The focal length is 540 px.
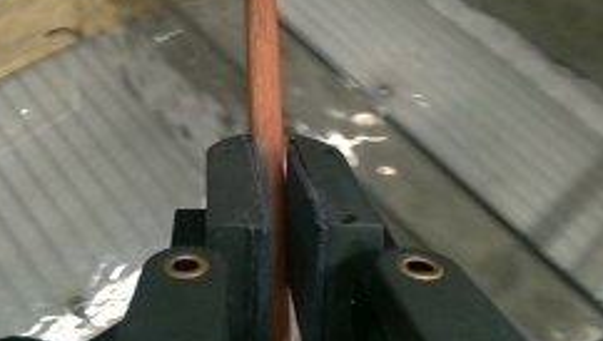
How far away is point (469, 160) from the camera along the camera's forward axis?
270 mm

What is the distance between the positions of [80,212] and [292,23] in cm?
15.3

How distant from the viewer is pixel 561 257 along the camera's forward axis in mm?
254

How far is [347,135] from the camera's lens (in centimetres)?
19.0

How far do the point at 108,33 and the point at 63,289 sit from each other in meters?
0.112

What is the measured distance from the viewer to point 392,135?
6.82 inches

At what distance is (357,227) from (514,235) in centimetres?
9.6

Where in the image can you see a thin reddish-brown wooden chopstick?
(265, 36)

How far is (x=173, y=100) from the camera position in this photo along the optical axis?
0.712 ft

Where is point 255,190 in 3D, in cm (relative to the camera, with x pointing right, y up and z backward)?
(-0.7, -0.3, -8.5)

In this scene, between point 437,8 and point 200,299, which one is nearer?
point 200,299

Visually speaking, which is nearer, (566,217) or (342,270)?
(342,270)

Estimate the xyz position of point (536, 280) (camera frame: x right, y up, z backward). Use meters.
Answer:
(0.065, -0.030, -0.163)

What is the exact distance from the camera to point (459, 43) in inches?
12.18

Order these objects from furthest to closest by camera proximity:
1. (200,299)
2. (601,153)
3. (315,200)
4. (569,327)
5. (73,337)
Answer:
1. (601,153)
2. (73,337)
3. (569,327)
4. (315,200)
5. (200,299)

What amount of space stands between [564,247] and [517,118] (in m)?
0.069

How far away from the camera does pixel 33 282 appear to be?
19.1 centimetres

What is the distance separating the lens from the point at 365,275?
0.079 m
